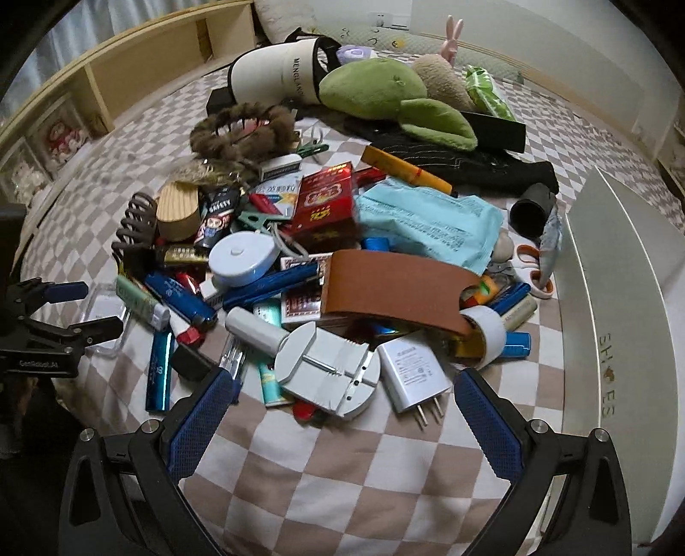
Which of the two, the round white tape-measure case at 242,259 or the green plush toy at 377,88, is further from the camera?
A) the green plush toy B) the round white tape-measure case
A)
Is the camera more than 20 cm away from the white plug charger at 413,374?
A) Yes B) No
B)
Is point 313,502 at less than 7 cm from the camera?
A) No B) Yes
A)
What's the z-distance of the light blue paper packet at 428,220 from the camera?
A) 12.5 cm B) 7.8 cm C) 20.2 cm
C)
Can you tell how far the red printed carton at 326,201 is from the camera?
A) 21.6 cm B) 11.3 cm C) 5.9 cm D) 41.2 cm
A)
How far off is the beige-and-white checkered sheet at 343,483 from whoever took this picture?
A) 7.2 cm B) 25.3 cm C) 13.5 cm
C)
If you measured from the camera, would point 334,385 or point 534,299 be closer?
A) point 334,385 B) point 534,299
A)
